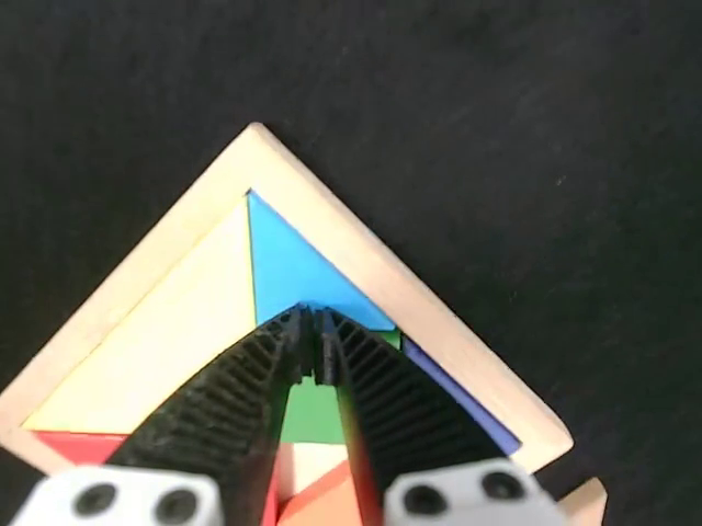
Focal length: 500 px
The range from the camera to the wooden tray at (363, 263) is 5.1 inches.
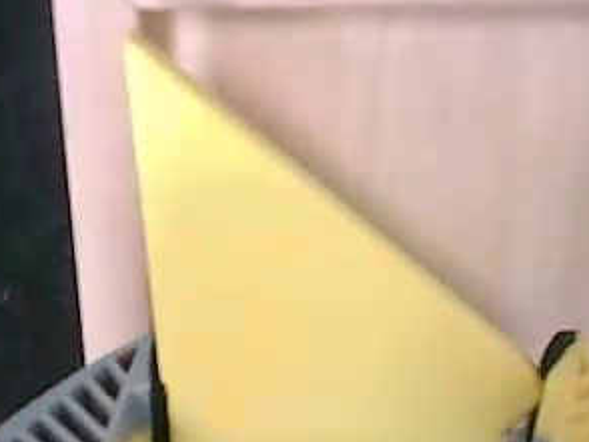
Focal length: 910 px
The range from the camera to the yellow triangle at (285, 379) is 4.5 inches.
